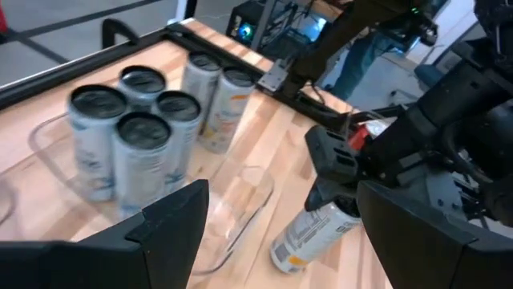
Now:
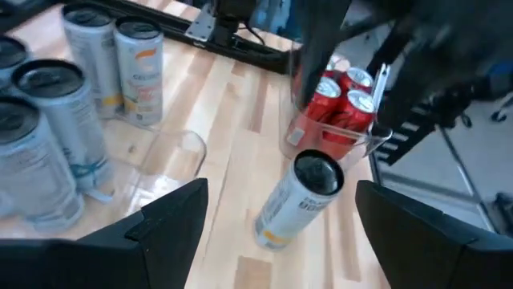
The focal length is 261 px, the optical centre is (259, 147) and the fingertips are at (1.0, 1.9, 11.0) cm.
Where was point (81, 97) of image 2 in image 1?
[195, 124]
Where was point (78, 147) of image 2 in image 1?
[176, 160]
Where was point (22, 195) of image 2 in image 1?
[135, 189]
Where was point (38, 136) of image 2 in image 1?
[166, 149]
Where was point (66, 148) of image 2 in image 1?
[170, 160]
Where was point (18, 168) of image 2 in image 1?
[145, 169]
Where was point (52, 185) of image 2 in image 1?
[154, 186]
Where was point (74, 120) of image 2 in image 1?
[183, 139]
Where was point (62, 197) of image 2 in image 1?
[155, 197]
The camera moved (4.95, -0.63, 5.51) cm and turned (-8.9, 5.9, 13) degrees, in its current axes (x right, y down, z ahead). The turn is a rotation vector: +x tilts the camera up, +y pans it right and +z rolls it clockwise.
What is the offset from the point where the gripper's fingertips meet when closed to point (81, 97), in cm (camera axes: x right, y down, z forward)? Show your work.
In image 1: (195, 124)
Lens distortion: small
Without the rotation = (195, 124) rotated by (8.9, -5.9, -13) degrees = (156, 100)
Shift in x = 156 - 81 = 75 px
Pixels from centre = 156 - 259 = -103 px
Depth = (focal length × move right - pixels from centre × move ahead) / shift = (261 × 4.95 - (-103) × 5.51) / 75 = (1291.95 - (-567.53)) / 75 = 1859.48 / 75 = 24.8 cm
Right of the camera ≈ -17.1 cm
Down from the camera ≈ -4.8 cm
Offset = (right, down, depth) - fingertips = (-17.1, -4.8, 24.8) - (1.0, 1.9, 11.0) = (-18.1, -6.7, 13.8) cm
Between the fingers? no
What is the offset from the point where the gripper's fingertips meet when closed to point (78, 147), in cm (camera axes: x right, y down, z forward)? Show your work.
In image 1: (176, 160)
Lens distortion: small
Without the rotation = (176, 160) rotated by (8.9, -5.9, -13) degrees = (146, 142)
Shift in x = 146 - 78 = 68 px
Pixels from centre = 146 - 259 = -113 px
Depth = (focal length × move right - pixels from centre × move ahead) / shift = (261 × 4.95 - (-113) × 5.51) / 68 = (1291.95 - (-622.63)) / 68 = 1914.58 / 68 = 28.2 cm
Right of the camera ≈ -19.9 cm
Down from the camera ≈ 0.0 cm
Offset = (right, down, depth) - fingertips = (-19.9, 0.0, 28.2) - (1.0, 1.9, 11.0) = (-20.9, -1.9, 17.2) cm
Between the fingers? no
